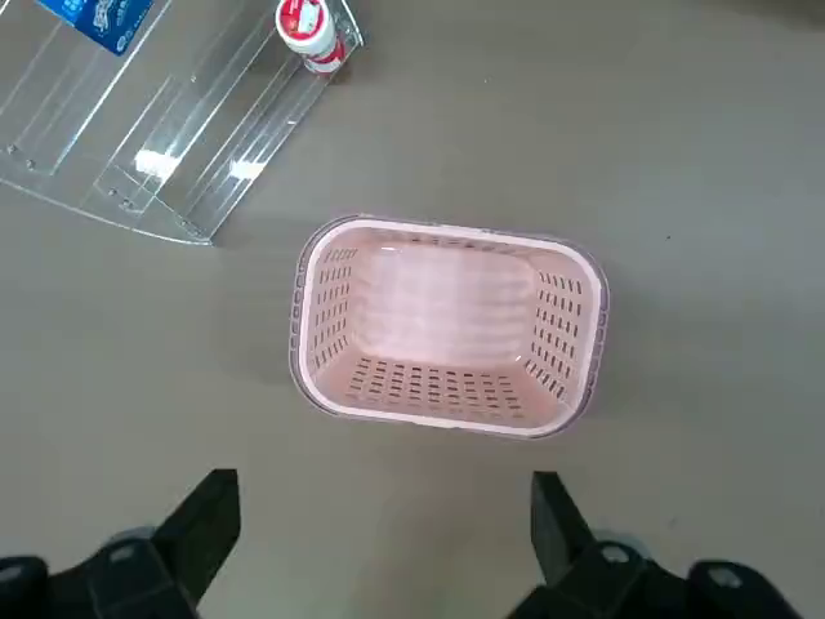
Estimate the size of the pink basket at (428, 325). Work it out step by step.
Physical size ≈ 29.9 cm
Edges: (293, 309), (601, 344)
Size in pixels = √((601 - 293)² + (344 - 309)²) = 310 px
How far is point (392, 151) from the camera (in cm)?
62.4
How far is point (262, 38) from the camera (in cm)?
59.7
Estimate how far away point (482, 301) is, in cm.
64.6
